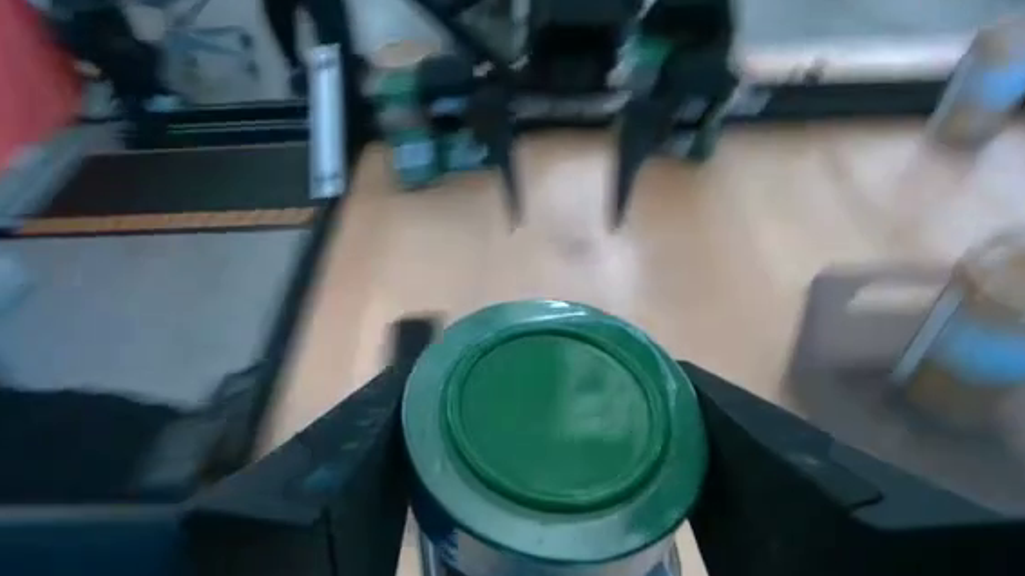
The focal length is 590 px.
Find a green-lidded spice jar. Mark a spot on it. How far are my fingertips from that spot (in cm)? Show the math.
Where the fingertips would meet: pixel (544, 393), depth: about 10.9 cm
Green-lidded spice jar: pixel (553, 442), depth: about 8.0 cm
Forward = object depth - fingertip depth = 8.0 - 10.9 = -2.9 cm
Right of the fingertips: about -0.2 cm
Down from the fingertips: about 0.2 cm
Distance = sqrt(forward^2 + right^2 + down^2) = sqrt((-2.9)^2 + (-0.2)^2 + 0.2^2) = 2.9 cm
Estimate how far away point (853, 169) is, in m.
0.565
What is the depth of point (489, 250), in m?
0.514
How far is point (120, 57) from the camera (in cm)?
62.0
